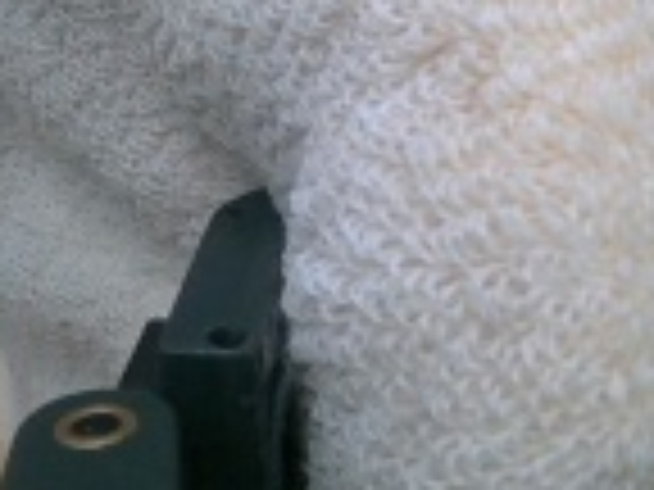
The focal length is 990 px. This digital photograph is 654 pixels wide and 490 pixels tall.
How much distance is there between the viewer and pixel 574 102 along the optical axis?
0.07 meters

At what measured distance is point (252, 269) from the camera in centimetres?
8.6

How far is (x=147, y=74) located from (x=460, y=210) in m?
0.04

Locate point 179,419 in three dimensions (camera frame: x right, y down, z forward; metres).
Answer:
(-0.011, 0.013, 0.075)

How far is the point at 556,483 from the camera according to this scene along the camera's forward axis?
0.230 feet

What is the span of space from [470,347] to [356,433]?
0.038 ft

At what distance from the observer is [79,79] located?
99 mm

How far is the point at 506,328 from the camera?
72mm

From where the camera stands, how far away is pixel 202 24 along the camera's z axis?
89mm

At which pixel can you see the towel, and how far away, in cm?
(470, 115), 7.5 cm

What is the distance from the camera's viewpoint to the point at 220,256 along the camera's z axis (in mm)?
88

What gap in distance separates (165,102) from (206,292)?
0.02 m

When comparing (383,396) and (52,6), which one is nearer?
(383,396)

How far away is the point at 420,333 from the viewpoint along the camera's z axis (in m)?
0.07

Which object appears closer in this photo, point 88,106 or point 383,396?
point 383,396

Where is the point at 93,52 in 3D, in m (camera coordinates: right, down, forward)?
(-0.023, -0.019, 0.097)
